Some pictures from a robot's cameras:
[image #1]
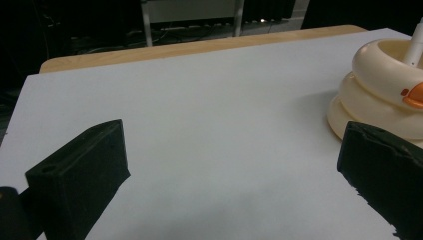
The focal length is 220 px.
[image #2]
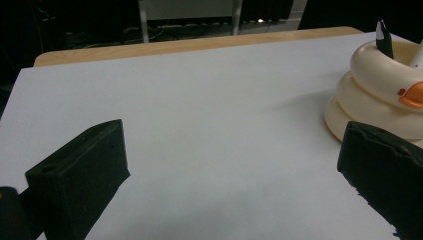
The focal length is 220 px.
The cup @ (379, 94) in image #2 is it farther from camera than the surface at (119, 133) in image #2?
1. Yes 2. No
1. Yes
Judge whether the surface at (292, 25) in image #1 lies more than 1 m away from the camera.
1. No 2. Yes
2. Yes
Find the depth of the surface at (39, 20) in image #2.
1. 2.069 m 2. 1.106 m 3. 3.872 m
2. 1.106 m
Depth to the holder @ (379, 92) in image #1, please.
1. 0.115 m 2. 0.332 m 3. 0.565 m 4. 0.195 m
4. 0.195 m
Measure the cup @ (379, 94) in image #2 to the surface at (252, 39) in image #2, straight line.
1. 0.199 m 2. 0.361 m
2. 0.361 m
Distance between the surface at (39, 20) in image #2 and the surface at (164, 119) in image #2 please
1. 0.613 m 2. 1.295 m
2. 1.295 m
